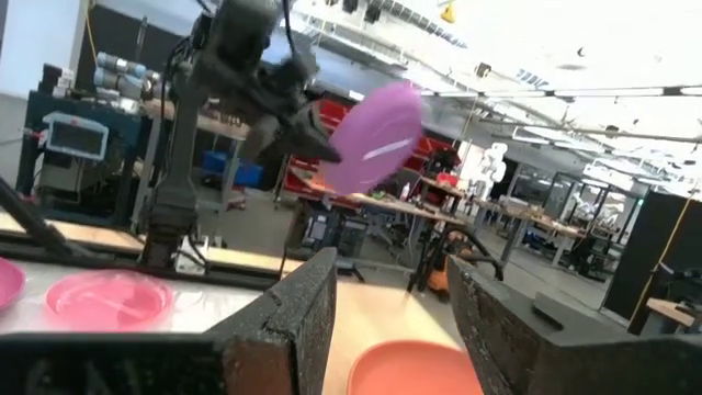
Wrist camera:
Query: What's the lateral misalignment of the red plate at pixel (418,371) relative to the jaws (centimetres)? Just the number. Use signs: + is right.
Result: +4.8
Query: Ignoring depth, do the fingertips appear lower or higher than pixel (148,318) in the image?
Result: higher
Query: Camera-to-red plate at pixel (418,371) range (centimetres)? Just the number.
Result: 31.3
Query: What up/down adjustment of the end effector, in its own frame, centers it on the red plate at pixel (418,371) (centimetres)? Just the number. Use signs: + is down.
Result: +19.8
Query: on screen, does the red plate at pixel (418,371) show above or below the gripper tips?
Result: below
